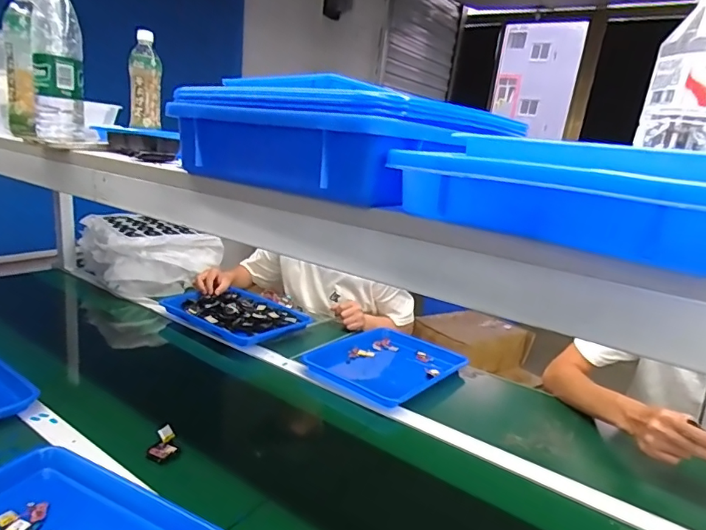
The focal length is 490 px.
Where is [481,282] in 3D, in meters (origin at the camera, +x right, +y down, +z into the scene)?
(0.088, 0.012, 0.341)

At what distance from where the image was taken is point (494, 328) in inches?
95.78

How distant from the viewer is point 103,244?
1259mm

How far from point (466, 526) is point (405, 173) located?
3.765 feet

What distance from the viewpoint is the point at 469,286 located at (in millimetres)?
349

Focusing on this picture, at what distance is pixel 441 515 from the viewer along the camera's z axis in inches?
48.46

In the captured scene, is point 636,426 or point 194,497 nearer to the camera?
point 636,426

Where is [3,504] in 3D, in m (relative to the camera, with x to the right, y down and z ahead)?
(-0.425, 0.291, 0.548)

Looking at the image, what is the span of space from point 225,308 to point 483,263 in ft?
2.807

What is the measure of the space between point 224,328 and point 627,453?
33.43 inches

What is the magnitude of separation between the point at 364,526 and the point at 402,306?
0.586 meters

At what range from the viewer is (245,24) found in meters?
2.232

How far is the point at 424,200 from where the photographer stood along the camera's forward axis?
34.1 cm

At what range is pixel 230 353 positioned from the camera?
1.052m

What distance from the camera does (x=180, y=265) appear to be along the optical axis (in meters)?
1.332

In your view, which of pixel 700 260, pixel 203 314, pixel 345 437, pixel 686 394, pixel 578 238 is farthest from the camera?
pixel 345 437

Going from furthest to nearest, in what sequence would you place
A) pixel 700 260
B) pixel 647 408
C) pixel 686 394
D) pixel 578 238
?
pixel 686 394 > pixel 647 408 > pixel 578 238 > pixel 700 260

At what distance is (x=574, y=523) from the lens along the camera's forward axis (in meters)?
1.068

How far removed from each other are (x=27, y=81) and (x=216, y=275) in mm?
620

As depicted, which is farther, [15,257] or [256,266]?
[15,257]

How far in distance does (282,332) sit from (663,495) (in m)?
0.748

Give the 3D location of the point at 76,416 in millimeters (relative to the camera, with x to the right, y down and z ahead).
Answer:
(-827, 452, 1377)

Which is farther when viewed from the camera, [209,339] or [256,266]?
[256,266]
